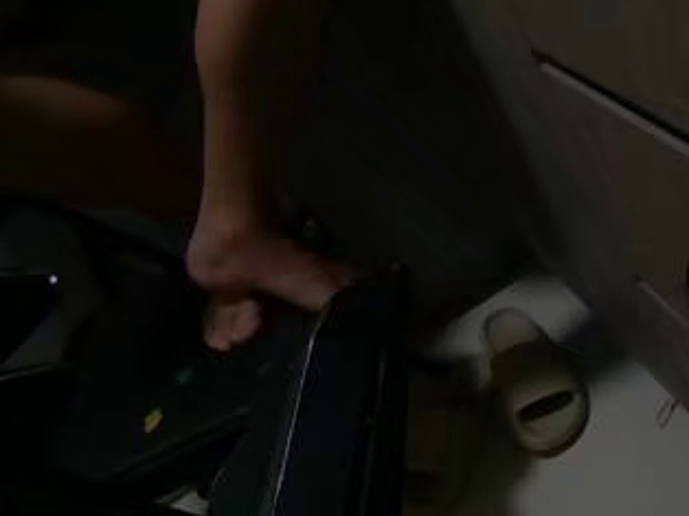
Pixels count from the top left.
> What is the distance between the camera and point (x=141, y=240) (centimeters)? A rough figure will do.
120 cm
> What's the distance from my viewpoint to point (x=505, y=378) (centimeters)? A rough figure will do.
119 cm
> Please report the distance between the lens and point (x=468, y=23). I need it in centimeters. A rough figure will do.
81 cm
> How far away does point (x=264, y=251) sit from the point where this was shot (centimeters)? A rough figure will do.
93 cm
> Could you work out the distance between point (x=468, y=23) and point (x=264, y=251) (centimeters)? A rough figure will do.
31 cm
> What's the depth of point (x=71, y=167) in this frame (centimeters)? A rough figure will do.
92 cm
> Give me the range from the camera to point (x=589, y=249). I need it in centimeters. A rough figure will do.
91 cm
